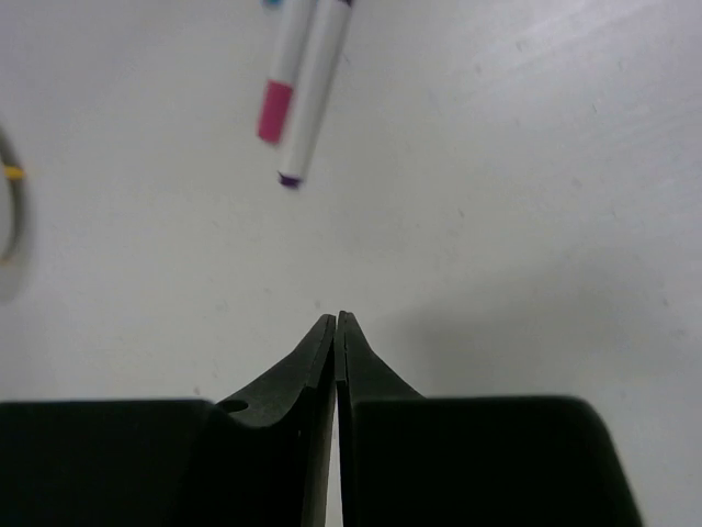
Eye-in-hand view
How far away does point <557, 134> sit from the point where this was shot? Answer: Maybe 183 mm.
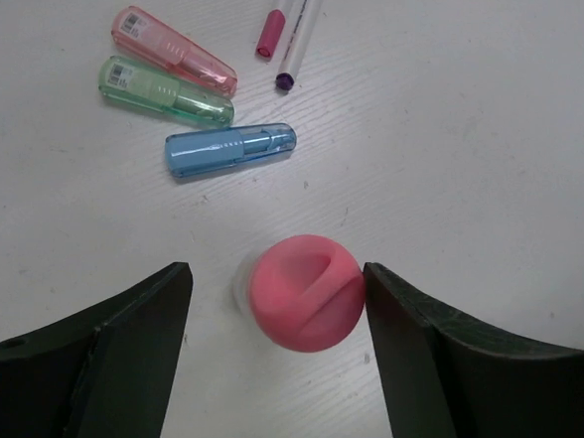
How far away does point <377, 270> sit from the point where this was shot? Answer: Maybe 132 mm.
